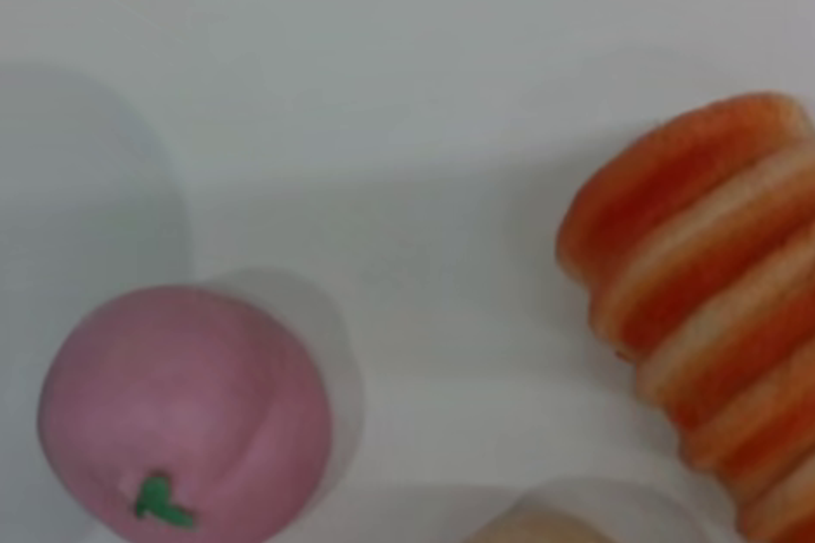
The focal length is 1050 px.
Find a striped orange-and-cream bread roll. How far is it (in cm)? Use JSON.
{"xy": [687, 157], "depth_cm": 19.8}
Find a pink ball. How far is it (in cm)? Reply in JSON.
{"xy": [186, 413], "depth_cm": 21.5}
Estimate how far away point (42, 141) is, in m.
0.31
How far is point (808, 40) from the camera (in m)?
0.23
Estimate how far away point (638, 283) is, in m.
0.20
